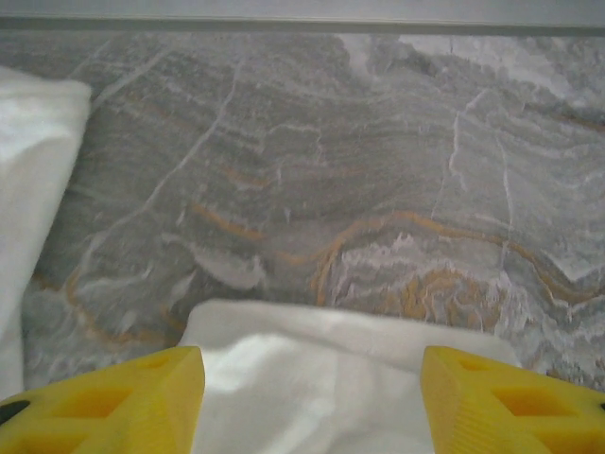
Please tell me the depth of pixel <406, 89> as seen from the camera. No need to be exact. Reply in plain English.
In camera coordinates, pixel <406, 89> has a depth of 17 centimeters.
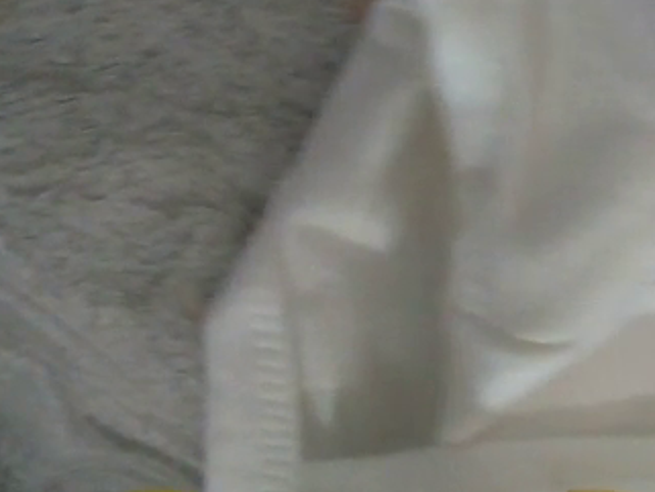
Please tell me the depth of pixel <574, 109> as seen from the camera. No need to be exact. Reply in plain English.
In camera coordinates, pixel <574, 109> has a depth of 10 centimeters.
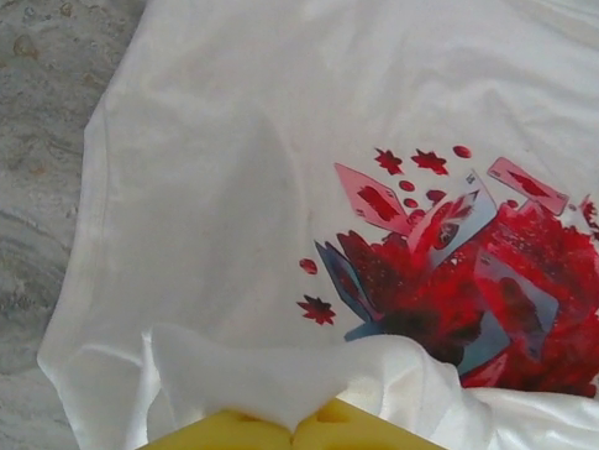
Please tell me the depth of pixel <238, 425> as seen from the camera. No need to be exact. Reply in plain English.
In camera coordinates, pixel <238, 425> has a depth of 7 centimeters.
